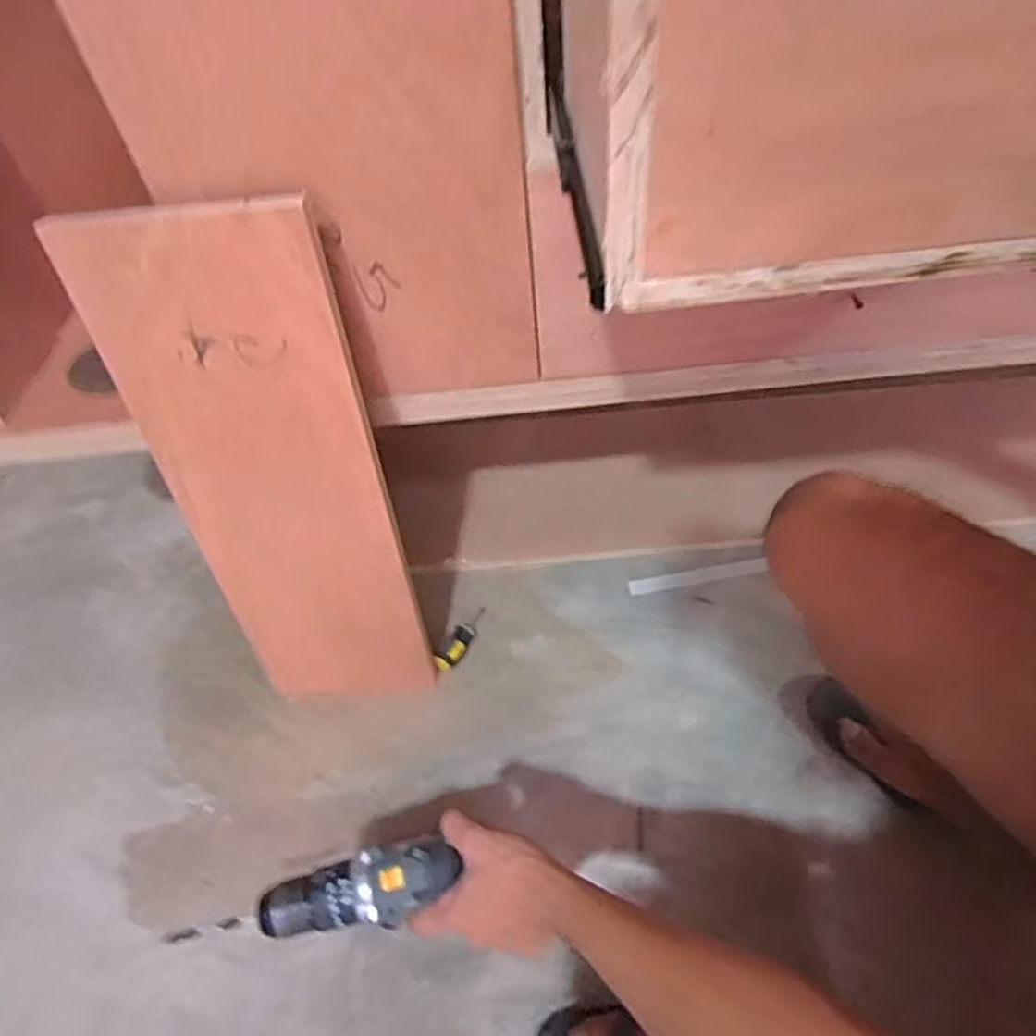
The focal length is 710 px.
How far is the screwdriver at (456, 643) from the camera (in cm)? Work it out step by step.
Opposite edges: (481, 607), (439, 672)
Real size across the line of sight ≈ 10.0 cm
Apparent size = √((481 − 439)² + (672 − 607)²) = 77 px
Depth = focal length × real size / apparent size = 710 × 10.0 / 77 = 92.2 cm
